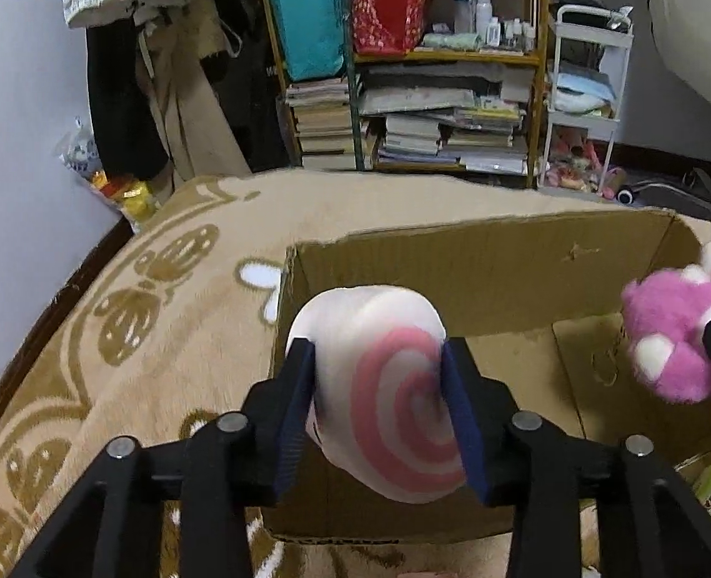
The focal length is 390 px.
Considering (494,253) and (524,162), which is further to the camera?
(524,162)

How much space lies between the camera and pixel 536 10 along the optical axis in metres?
0.67

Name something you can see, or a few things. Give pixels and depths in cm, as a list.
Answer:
- open cardboard box [478, 242]: 19.9 cm
- beige patterned rug [135, 342]: 32.5 cm
- pink-and-white swirl cushion [385, 405]: 10.6 cm
- crowded shelf [416, 49]: 79.7 cm

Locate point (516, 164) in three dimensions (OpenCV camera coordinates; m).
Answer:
(0.440, -0.335, 0.950)

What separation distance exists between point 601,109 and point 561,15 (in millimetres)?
267

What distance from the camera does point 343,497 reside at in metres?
0.21

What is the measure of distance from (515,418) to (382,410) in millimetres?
40

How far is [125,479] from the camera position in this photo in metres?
0.06

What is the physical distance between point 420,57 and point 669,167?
100.8cm

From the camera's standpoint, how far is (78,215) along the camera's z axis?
0.93m

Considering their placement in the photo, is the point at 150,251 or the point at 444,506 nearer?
the point at 444,506

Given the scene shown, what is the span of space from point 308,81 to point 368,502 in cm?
94.4

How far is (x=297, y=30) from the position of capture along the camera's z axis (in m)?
0.75

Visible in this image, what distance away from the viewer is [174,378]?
275 mm

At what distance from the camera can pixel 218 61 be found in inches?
34.56

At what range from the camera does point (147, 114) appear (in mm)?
817

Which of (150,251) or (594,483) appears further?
(150,251)

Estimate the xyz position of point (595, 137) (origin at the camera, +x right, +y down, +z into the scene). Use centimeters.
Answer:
(80.9, -49.8, 104.5)
